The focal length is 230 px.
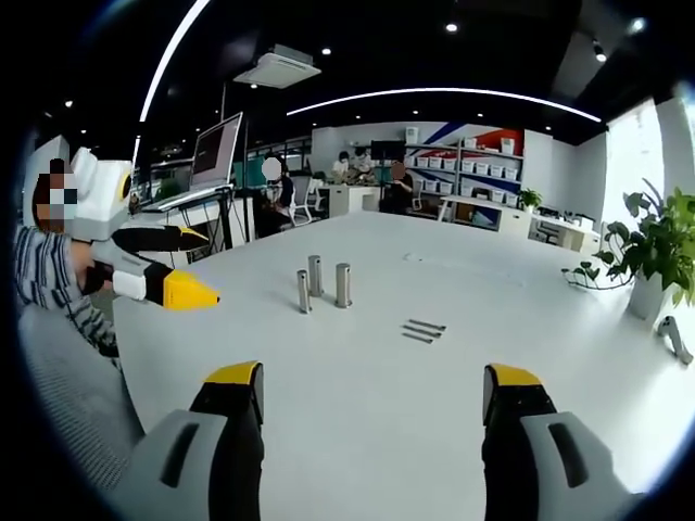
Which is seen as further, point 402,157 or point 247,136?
point 402,157

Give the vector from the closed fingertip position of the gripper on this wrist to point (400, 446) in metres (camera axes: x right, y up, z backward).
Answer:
(0.026, -0.084, -0.013)

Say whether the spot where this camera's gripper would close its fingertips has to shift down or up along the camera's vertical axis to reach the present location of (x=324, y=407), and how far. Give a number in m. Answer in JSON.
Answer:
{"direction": "down", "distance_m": 0.067}

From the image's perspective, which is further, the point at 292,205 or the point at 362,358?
the point at 292,205

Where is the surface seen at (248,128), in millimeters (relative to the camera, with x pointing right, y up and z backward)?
(-1001, 1192, -1562)

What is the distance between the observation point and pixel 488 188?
14.304 ft

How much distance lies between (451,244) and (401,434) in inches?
24.61

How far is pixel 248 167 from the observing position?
1610 mm

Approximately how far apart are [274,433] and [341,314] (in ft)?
0.647

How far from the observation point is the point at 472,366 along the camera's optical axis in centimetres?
22.0

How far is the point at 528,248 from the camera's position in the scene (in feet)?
2.359

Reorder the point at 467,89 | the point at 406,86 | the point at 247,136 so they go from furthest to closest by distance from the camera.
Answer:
1. the point at 406,86
2. the point at 467,89
3. the point at 247,136

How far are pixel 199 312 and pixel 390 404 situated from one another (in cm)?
30.8

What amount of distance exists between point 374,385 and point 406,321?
0.122m

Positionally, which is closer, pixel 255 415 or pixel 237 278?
pixel 255 415

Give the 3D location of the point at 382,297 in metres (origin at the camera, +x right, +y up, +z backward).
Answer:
(0.034, -0.055, -0.369)

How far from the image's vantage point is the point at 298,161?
5.608 m

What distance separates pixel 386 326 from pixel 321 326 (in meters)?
0.085

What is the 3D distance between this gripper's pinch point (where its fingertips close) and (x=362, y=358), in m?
0.121

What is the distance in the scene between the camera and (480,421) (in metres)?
0.151

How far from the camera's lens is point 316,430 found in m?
0.151

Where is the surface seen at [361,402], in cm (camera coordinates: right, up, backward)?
(-0.1, -12.7, -18.3)

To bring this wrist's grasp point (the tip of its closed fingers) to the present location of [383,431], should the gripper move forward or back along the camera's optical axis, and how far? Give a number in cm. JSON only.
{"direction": "forward", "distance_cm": 2.8}

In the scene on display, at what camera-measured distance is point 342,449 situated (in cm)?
13.5

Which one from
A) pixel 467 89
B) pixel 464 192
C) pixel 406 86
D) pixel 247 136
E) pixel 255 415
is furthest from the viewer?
pixel 464 192

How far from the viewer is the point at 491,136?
13.580 ft

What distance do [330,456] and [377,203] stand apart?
4.194m
